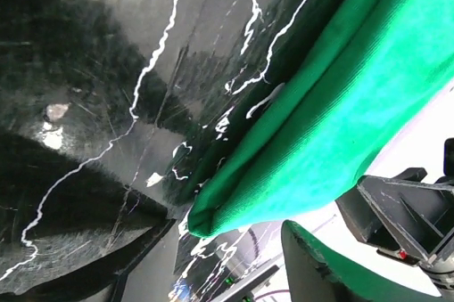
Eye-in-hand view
The Euclidean distance from the gripper fingertips to the green cloth at (390, 12) is 9.7 cm.
